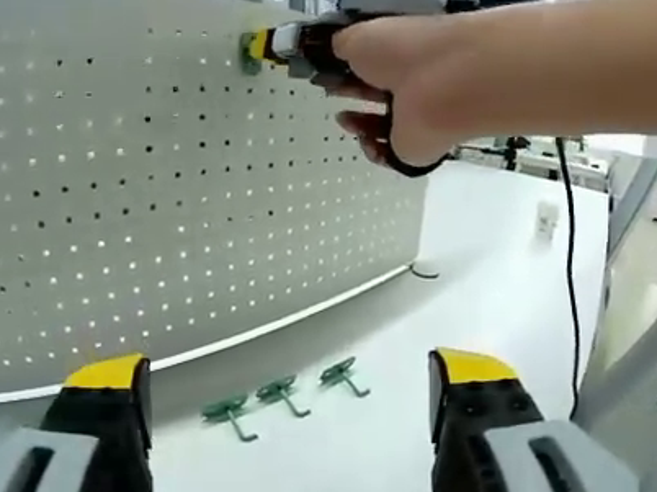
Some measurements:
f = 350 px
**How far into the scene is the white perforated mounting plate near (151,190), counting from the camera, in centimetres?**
That's 26.7 centimetres.

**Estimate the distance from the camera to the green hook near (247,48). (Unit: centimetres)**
28.1 centimetres from the camera.

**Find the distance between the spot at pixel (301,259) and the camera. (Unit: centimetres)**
Estimated at 42.3 centimetres.

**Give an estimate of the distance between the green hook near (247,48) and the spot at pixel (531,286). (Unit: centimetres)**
Straight line: 58.2 centimetres.

